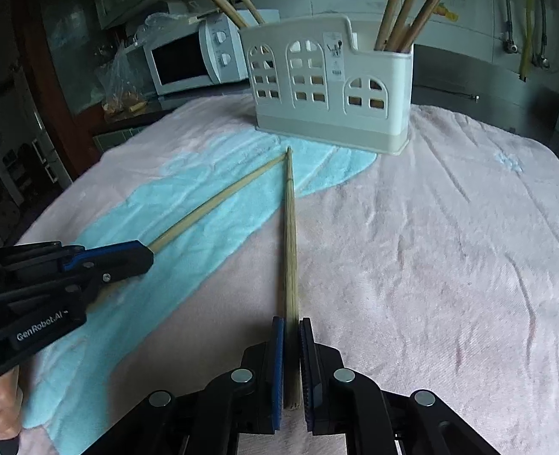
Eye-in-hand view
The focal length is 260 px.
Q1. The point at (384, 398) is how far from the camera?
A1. 6.0 cm.

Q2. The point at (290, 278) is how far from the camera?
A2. 14.5 cm.

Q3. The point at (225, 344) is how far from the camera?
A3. 12.7 cm.

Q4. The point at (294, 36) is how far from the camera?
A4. 21.3 cm.

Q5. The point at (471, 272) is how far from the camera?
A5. 13.2 cm.

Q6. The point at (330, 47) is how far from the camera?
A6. 20.4 cm.

